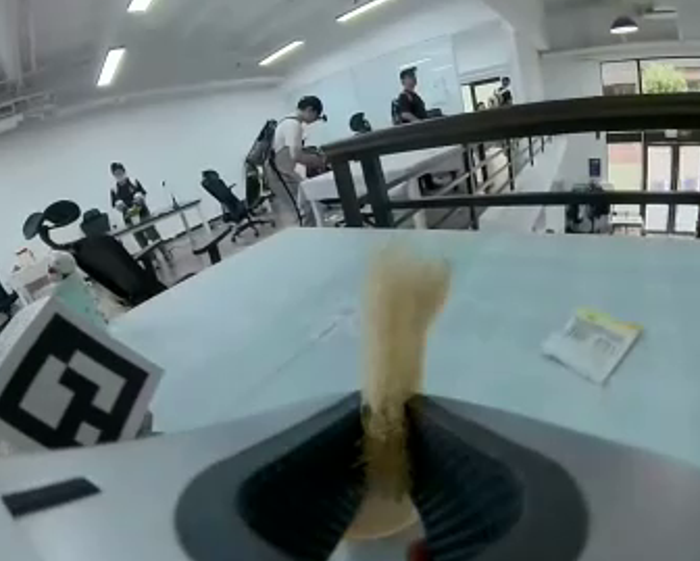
Pixel (171, 391) and the small paper packet at (590, 340): which one is nearer to the camera?
=> small paper packet at (590, 340)
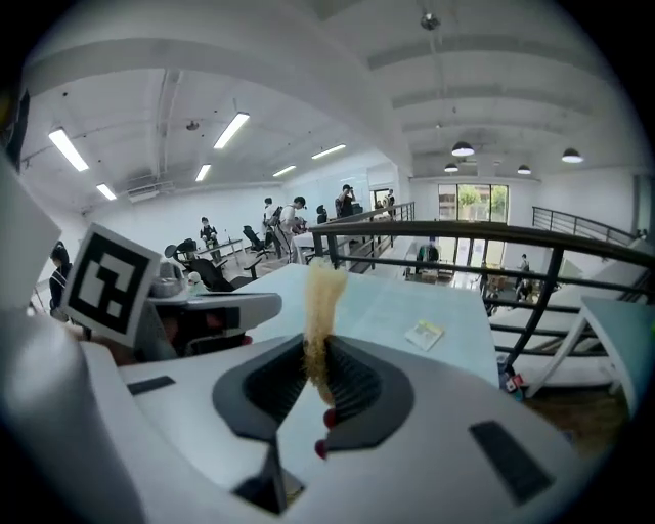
Pixel (228, 168) and pixel (299, 305): which one is nearer to the camera?
=> pixel (299, 305)
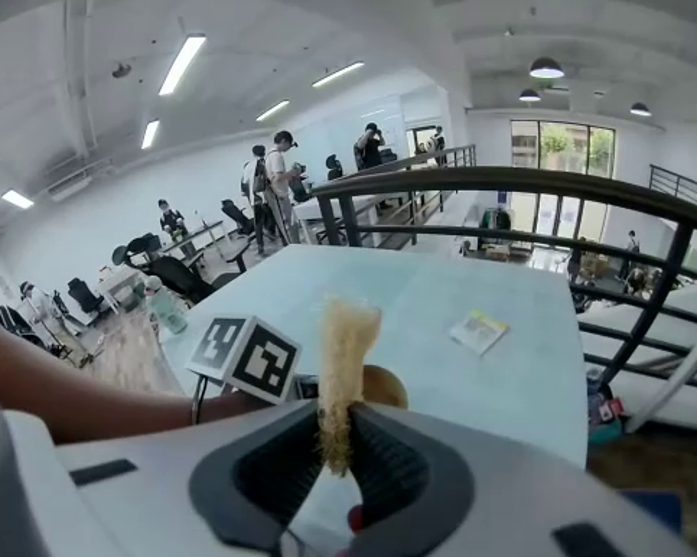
Pixel (500, 352) and the bowl at (384, 386): which one is nearer to the camera?
=> bowl at (384, 386)
